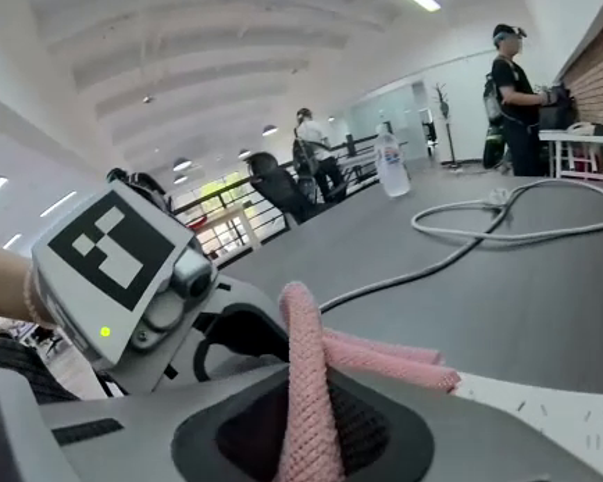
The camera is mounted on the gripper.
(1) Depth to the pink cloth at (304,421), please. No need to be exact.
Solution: The camera is 63 millimeters from the pink cloth at (304,421).
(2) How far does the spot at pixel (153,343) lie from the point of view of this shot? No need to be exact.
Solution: 96 millimeters from the camera.
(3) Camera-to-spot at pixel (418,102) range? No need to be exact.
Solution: The camera is 4185 millimeters from the spot at pixel (418,102).
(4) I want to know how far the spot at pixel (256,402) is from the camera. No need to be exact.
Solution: Maybe 62 millimeters.
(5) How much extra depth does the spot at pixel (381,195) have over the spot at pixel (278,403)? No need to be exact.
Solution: Estimated 558 millimeters.
